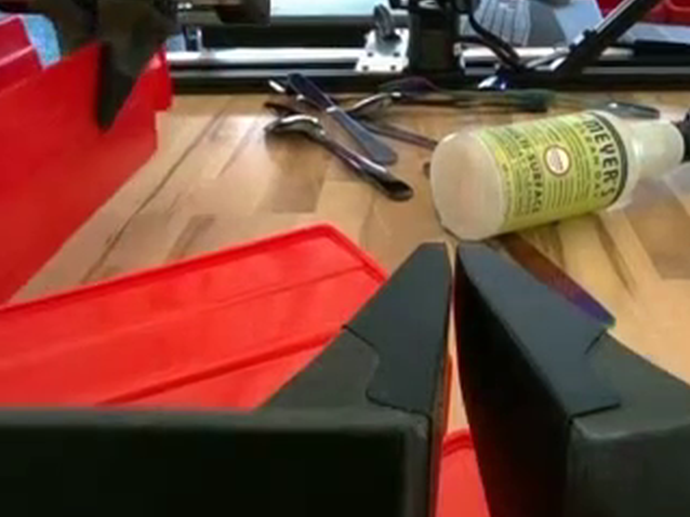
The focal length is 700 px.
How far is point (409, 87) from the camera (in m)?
0.743
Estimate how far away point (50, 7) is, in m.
0.423
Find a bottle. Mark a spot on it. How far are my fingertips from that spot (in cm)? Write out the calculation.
Where the fingertips would meet: pixel (445, 285), depth ≈ 11.0 cm
Bottle: pixel (531, 174), depth ≈ 44.0 cm
Forward = object depth - fingertip depth = 44.0 - 11.0 = 33.0 cm
Right of the fingertips ≈ 8.4 cm
Down from the fingertips ≈ -1.2 cm
Straight-line distance = √(forward² + right² + down²) = √(33.0² + 8.4² + (-1.2)²) = 34.1 cm
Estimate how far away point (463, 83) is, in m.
0.758
